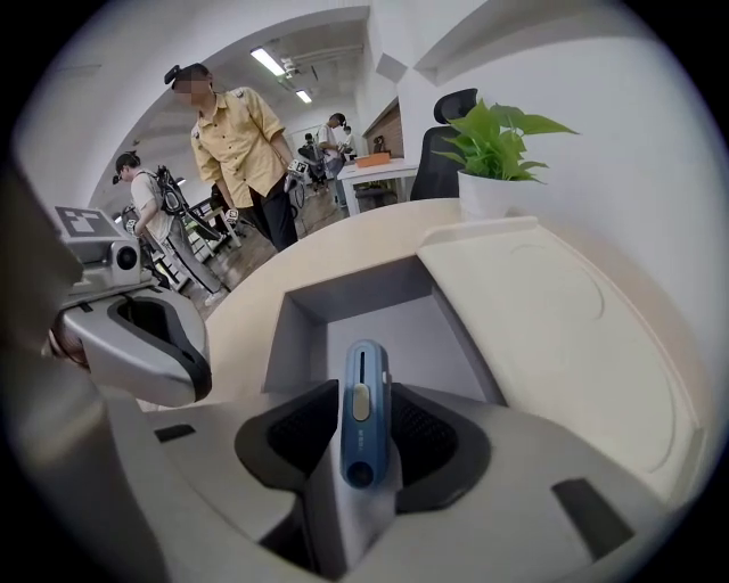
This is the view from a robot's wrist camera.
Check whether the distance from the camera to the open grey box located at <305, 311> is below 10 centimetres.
No.
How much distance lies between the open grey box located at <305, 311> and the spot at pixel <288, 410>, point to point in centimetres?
10.4 centimetres.
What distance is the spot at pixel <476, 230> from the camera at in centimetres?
12.2 centimetres.
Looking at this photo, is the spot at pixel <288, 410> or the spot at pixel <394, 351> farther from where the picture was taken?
The spot at pixel <394, 351>.
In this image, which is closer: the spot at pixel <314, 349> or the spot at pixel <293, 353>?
The spot at pixel <293, 353>.
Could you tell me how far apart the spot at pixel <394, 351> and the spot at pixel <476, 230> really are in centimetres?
12.3 centimetres.
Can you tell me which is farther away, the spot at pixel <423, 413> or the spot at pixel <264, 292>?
The spot at pixel <264, 292>.
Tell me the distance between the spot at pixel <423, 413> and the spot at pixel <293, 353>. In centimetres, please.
10.5 centimetres.
